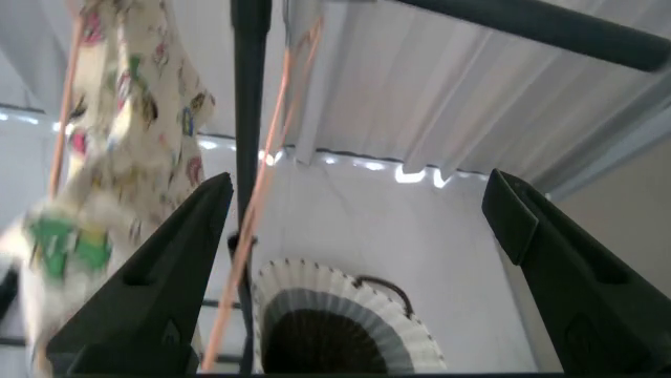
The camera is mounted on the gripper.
Question: Less than 6 feet between the lens and point x=613, y=165?
Answer: yes

Question: Distance of point x=415, y=78 from the lens? A rough figure will do.
Answer: 4 feet

Question: In this picture, how far from the camera is point x=324, y=242? A rough figure will do.
Answer: 4 feet

Question: farther from camera: point x=625, y=79 than point x=490, y=244?
Answer: no

Question: Estimate the distance from the camera to point x=482, y=265. A rough figure will do.
Answer: 5 feet

Question: Point x=604, y=121 is how far from the camera? A rough figure will do.
Answer: 4 feet

Question: how far away is point x=482, y=265 from point x=604, y=121
A rough figure will do.
Answer: 2 feet

